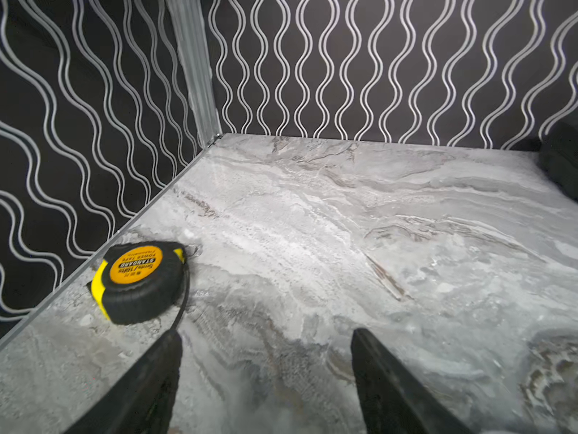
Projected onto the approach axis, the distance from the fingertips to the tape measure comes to 8 cm.
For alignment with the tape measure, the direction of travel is left.
